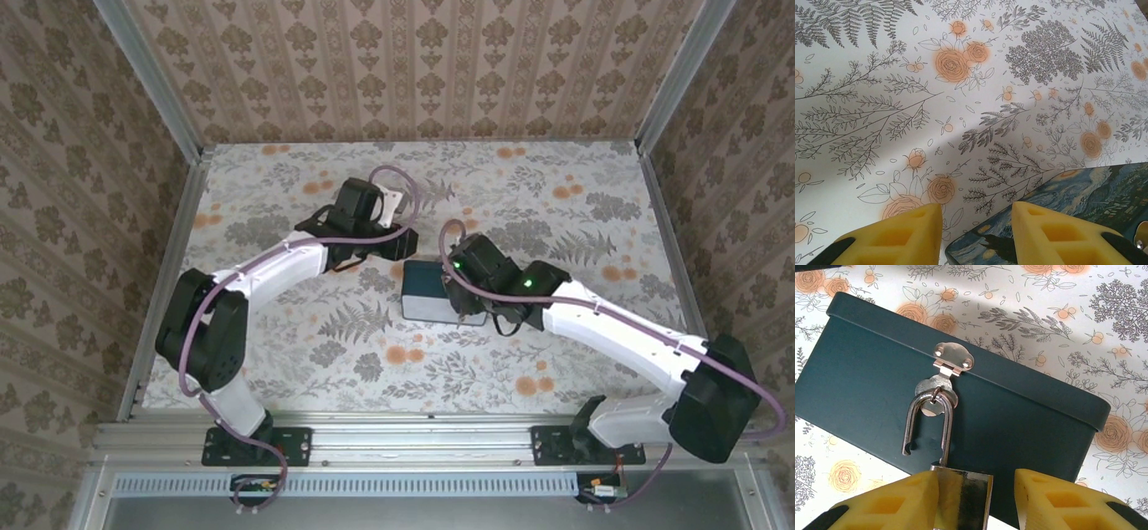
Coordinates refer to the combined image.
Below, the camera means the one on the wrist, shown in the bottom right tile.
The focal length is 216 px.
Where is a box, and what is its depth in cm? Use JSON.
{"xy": [866, 386], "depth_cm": 11.7}
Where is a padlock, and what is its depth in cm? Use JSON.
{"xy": [960, 494], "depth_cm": 9.1}
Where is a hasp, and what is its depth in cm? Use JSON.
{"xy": [952, 358], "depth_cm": 11.3}
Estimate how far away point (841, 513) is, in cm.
6.0
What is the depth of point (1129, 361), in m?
0.236
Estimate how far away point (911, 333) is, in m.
0.117
